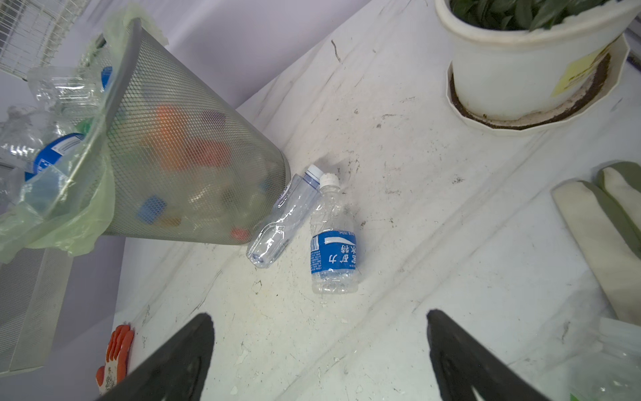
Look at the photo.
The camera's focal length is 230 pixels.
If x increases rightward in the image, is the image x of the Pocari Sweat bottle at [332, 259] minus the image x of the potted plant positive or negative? Negative.
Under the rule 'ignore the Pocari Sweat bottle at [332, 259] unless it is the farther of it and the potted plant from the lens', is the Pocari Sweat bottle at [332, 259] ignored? No.
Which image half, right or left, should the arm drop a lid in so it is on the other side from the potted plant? Left.
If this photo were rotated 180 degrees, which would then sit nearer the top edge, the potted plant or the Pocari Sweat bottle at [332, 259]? The Pocari Sweat bottle.
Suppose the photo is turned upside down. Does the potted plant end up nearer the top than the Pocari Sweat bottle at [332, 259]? No.
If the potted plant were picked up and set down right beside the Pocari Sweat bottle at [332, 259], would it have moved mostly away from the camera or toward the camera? Away from the camera.
